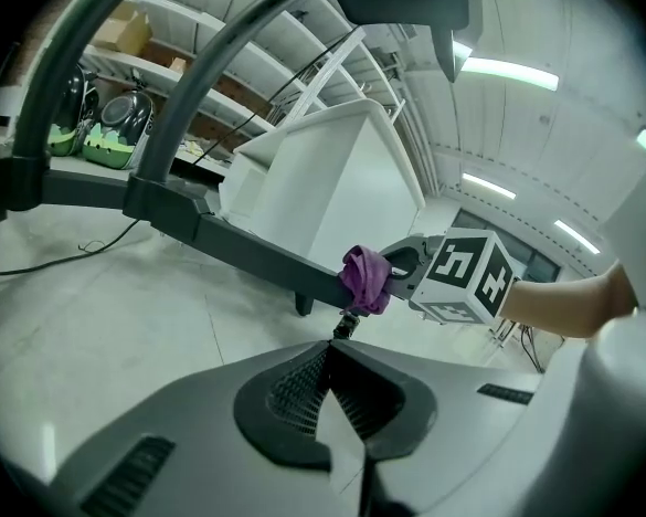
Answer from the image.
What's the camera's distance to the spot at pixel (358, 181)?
about 11.8 inches

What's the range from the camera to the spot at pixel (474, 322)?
about 4.8 inches

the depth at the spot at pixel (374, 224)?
about 15.6 inches

